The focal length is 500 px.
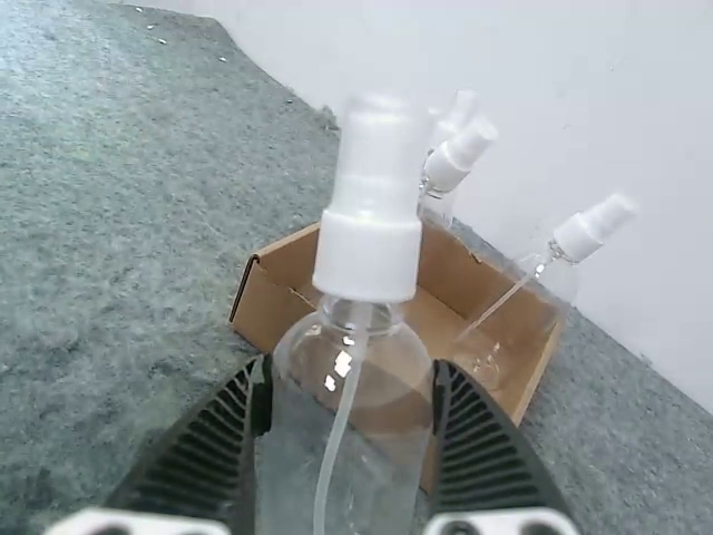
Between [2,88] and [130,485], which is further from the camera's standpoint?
[2,88]

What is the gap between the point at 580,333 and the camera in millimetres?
430

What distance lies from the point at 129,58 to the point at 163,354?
366 mm

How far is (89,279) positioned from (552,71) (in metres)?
0.393

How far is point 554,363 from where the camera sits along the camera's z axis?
1.246 feet

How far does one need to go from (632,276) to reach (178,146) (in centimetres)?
39.7

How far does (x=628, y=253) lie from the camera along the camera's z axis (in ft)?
1.423

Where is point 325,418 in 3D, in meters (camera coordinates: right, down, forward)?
(-0.010, 0.035, 0.117)

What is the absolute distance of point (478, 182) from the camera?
1.629 feet

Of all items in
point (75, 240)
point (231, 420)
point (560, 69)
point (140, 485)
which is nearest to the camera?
point (140, 485)

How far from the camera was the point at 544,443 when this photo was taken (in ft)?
1.022

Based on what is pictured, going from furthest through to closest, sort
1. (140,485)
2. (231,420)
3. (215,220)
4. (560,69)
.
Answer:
(560,69), (215,220), (231,420), (140,485)

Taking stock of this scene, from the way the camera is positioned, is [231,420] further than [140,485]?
Yes

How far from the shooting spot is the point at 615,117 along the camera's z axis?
1.367ft

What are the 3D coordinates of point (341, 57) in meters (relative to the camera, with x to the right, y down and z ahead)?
(-0.028, -0.234, 0.558)

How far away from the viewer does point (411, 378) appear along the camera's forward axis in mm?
119

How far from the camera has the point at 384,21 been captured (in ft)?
1.699

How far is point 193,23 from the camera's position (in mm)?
630

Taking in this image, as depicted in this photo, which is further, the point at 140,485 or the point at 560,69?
the point at 560,69

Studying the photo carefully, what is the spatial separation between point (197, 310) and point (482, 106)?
1.095 feet

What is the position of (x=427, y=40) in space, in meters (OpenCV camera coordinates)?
(0.059, -0.224, 0.496)

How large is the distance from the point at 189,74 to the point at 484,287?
1.227 ft

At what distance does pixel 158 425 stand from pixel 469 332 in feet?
0.709
